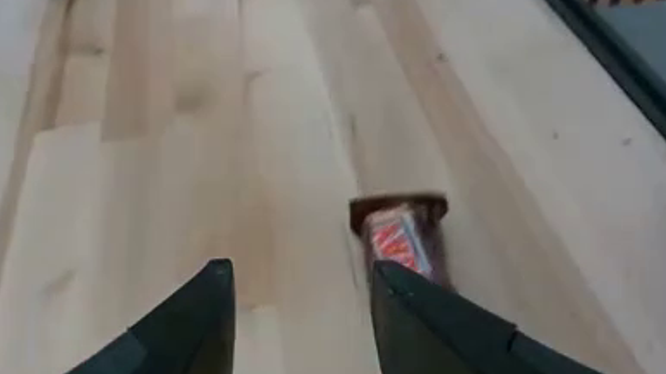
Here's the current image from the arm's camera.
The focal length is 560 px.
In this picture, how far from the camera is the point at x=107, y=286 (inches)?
around 9.6 in
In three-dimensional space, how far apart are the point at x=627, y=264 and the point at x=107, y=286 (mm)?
around 217 mm
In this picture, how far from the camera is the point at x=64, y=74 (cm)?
around 35.0 cm
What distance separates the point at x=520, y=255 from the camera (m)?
around 0.241 m
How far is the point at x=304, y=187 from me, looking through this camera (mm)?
around 273 mm
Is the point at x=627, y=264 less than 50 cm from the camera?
yes
